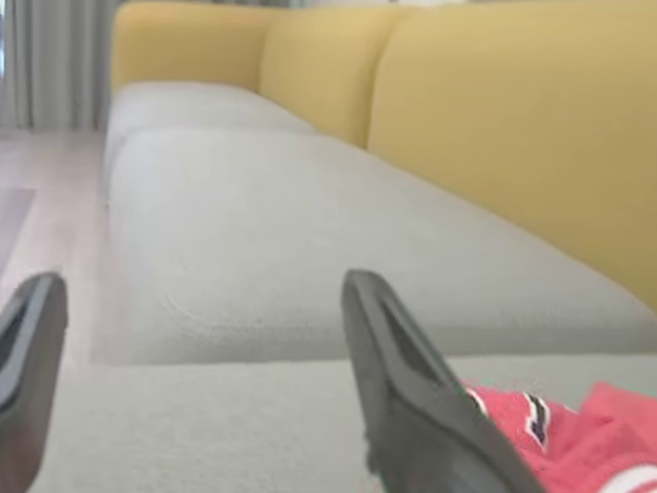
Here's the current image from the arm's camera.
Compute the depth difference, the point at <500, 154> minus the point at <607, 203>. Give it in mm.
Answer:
240
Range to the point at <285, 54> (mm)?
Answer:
2490
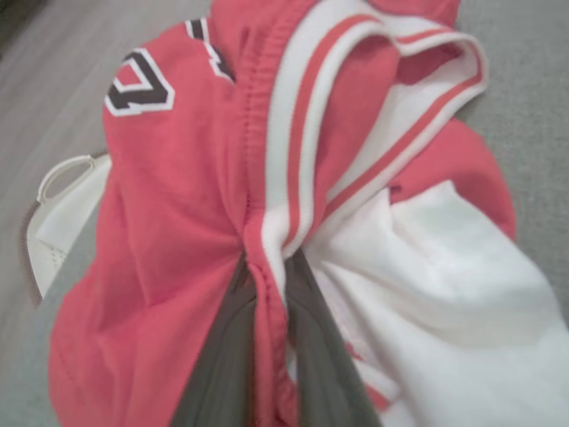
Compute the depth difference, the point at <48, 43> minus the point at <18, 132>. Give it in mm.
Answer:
150
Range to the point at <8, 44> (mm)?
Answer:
981
